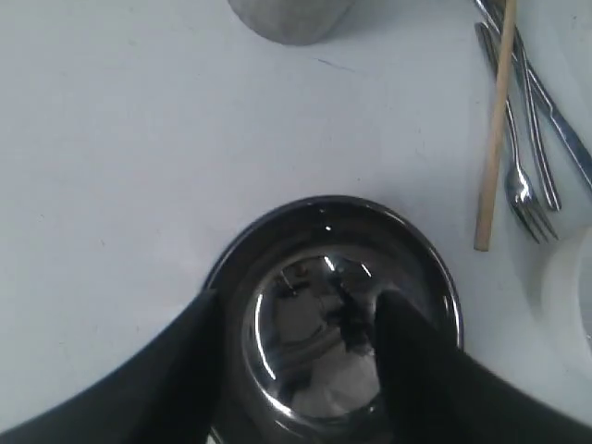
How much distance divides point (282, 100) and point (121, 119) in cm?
8.8

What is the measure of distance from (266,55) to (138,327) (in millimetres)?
163

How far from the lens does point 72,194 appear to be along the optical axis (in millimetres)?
218

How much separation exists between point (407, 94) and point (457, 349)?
0.747ft

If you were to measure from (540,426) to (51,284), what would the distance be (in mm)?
204

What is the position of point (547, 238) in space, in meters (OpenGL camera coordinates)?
(0.167, -0.024, -0.305)

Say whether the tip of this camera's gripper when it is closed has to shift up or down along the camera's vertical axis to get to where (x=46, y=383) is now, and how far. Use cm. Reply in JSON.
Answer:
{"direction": "down", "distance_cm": 4.7}

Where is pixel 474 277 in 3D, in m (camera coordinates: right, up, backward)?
(0.110, -0.047, -0.280)

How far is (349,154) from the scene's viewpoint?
26.9 cm

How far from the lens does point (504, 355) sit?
0.28 meters

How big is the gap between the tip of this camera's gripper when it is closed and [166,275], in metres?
0.12

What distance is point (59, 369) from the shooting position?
20.2 centimetres

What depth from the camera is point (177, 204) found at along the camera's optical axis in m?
0.23

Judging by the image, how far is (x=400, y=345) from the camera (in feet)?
0.35

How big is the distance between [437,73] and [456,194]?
0.267 feet

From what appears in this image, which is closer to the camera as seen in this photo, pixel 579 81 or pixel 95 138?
pixel 95 138

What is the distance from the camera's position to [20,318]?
201mm

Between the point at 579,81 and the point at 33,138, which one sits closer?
the point at 33,138

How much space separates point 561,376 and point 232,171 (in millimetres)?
236

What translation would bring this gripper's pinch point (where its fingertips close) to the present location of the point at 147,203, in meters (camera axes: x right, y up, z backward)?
(-0.075, 0.031, -0.108)

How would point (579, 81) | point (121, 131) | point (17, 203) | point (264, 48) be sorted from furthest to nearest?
point (579, 81) > point (264, 48) > point (121, 131) > point (17, 203)

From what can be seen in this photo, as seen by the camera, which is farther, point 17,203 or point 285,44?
point 285,44

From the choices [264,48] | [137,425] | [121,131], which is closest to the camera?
[137,425]

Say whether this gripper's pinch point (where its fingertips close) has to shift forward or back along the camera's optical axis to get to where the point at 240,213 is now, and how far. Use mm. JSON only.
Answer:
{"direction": "forward", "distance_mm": 122}

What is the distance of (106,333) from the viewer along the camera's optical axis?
8.28 inches

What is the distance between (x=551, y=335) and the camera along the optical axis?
0.28 metres

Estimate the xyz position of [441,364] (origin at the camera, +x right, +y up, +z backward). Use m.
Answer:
(0.027, -0.030, -0.084)
